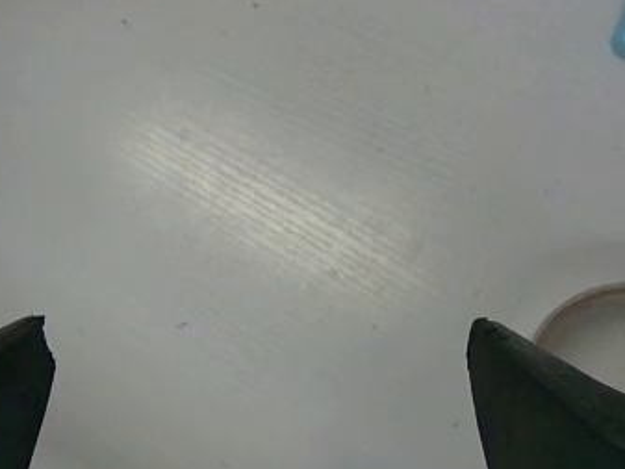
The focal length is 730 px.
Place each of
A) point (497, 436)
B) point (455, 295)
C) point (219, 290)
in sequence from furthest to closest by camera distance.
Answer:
point (219, 290) > point (455, 295) > point (497, 436)

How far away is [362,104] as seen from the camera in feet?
1.239

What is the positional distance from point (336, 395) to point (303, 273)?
6.3cm

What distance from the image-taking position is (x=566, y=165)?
1.155 ft

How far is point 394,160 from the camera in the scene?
0.369 m

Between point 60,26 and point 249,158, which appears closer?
point 249,158

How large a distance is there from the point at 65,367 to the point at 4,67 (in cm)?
18.4

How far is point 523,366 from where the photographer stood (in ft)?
0.379

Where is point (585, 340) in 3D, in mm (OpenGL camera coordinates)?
(124, -48, -335)

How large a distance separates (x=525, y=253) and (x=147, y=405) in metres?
0.204

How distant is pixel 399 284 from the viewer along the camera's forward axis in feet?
1.173

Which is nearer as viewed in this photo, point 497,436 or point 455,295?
point 497,436

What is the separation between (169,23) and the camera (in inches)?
16.12

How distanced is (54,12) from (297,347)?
0.247 metres

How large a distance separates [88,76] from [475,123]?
8.59 inches

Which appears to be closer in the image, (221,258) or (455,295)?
(455,295)

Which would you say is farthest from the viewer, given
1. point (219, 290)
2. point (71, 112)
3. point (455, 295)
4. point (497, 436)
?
point (71, 112)

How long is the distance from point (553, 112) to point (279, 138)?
0.137 m

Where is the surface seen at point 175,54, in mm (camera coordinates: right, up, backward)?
(-77, 100, -405)

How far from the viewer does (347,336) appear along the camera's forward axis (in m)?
0.358

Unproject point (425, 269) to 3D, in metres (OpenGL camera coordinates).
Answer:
(0.055, -0.017, -0.356)

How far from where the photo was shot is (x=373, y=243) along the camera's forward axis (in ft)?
1.193

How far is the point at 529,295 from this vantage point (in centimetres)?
34.5
